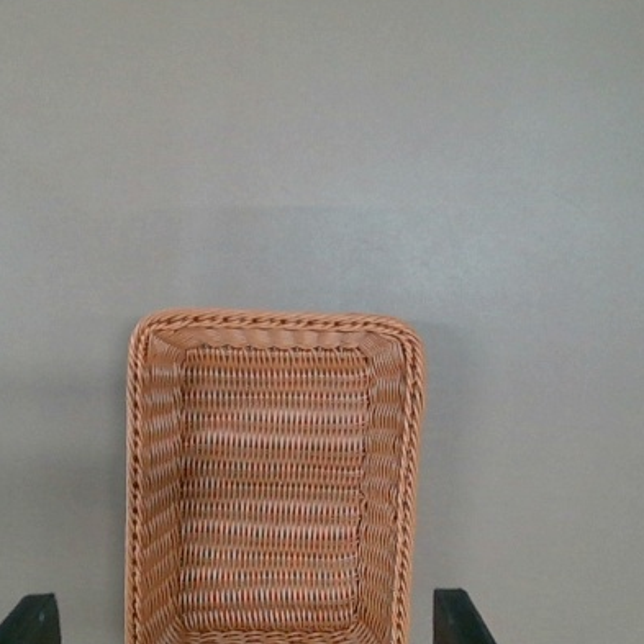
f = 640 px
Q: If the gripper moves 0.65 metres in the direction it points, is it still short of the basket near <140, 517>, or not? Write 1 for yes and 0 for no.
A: 0
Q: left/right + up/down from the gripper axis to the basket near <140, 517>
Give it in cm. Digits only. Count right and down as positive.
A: -11.3, 10.9
